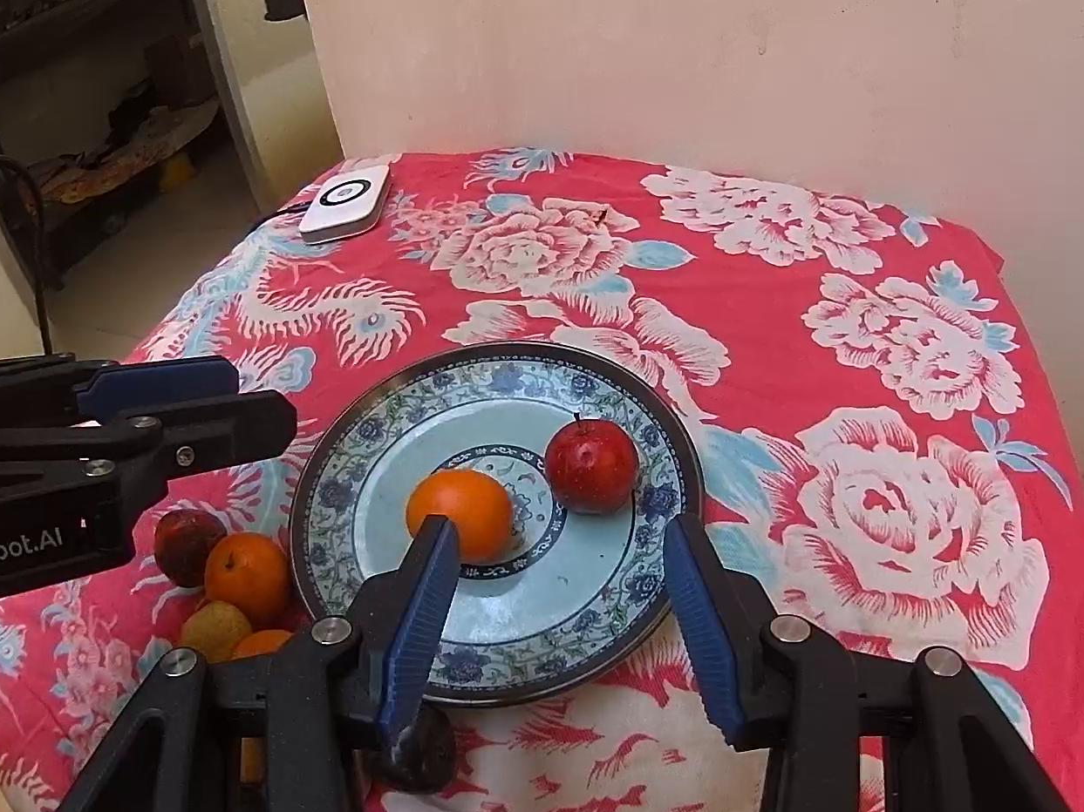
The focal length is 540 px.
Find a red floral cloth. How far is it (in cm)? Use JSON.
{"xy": [847, 364], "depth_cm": 23.0}
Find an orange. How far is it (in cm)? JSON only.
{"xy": [468, 497], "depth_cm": 16.1}
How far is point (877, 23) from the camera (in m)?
0.25
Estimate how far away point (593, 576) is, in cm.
16.8
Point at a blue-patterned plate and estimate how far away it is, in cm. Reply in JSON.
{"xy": [536, 624], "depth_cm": 15.8}
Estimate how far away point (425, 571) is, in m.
0.09
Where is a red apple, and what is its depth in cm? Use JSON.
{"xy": [589, 458], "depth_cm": 16.9}
